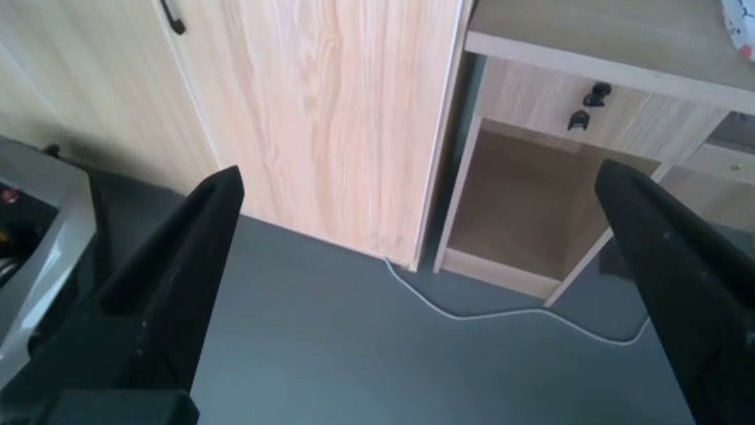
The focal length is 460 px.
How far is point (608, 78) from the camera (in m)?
0.53
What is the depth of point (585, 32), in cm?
54.5
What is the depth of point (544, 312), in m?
1.07
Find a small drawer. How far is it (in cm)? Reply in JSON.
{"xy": [646, 125], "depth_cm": 58.4}
